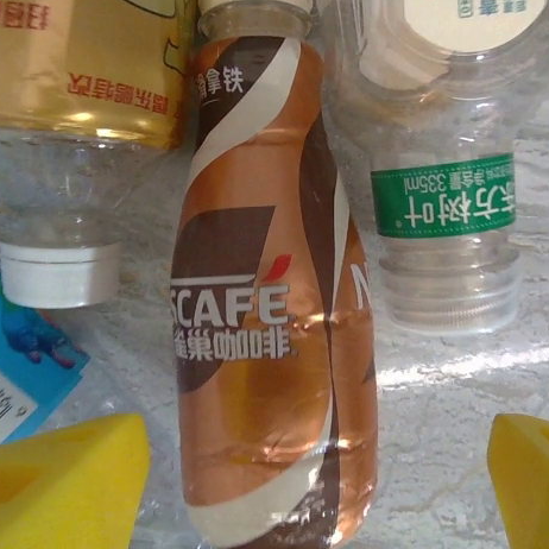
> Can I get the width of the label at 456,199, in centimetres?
Looks like 1.9 centimetres.
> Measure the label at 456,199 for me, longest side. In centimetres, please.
My estimate is 3.8 centimetres.
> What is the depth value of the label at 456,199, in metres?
Roughly 0.120 metres.
